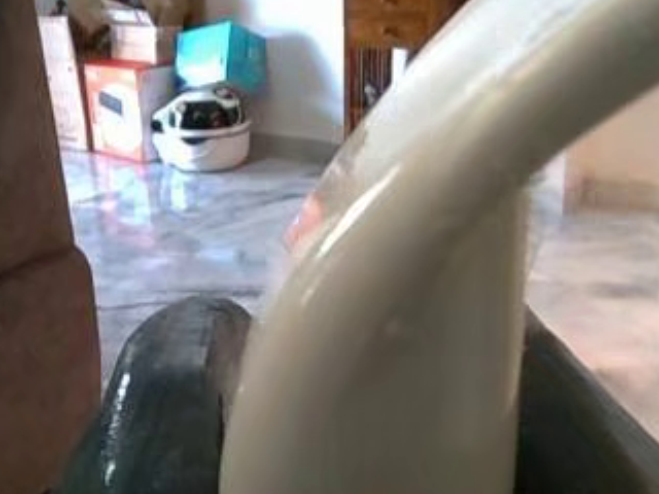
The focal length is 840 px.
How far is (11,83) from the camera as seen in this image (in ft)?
3.11

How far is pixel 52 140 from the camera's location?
3.334ft

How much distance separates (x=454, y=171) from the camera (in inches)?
2.34

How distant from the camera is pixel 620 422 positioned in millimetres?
82

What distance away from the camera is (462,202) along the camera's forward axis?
0.06 m

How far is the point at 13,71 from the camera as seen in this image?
0.95 meters

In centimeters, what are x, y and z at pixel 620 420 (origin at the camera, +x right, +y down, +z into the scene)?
(2.9, 1.8, 8.7)

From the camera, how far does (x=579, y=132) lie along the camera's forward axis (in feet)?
0.20

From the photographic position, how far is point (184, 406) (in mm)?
65

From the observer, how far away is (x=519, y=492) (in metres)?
0.06
